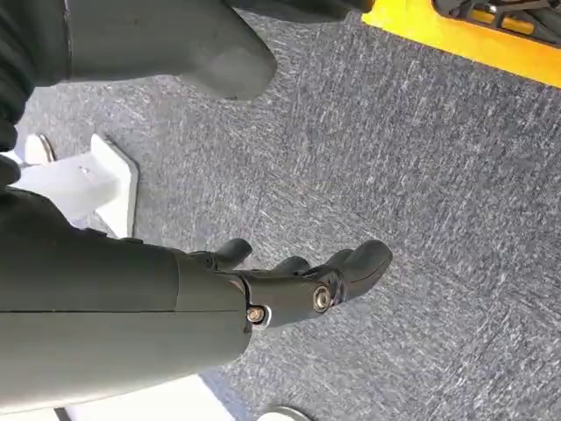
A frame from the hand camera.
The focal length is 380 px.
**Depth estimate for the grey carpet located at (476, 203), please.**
about 0.521 meters

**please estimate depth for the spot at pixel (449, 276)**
about 0.572 meters

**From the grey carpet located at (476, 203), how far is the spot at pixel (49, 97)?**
about 1.516 meters

